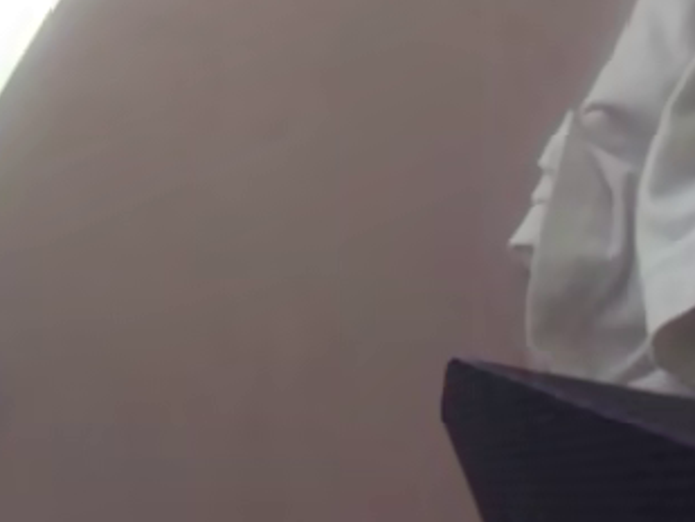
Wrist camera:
Query: How far is the surface at (401,64) from where the picture was taken in cm?
Result: 28.2 centimetres
Query: checking depth order, the surface at (689,158) or the surface at (160,226) nearer the camera?
Result: the surface at (689,158)
Query: Of the surface at (554,50) and the surface at (644,147), which sits deeper in the scene?
Result: the surface at (554,50)
Query: How far from the camera would you say the surface at (86,286) is in cm?
Result: 29.6 centimetres
Query: Compute the depth of the surface at (286,145) in camera coordinates. Measure in cm.
Result: 28.7 centimetres
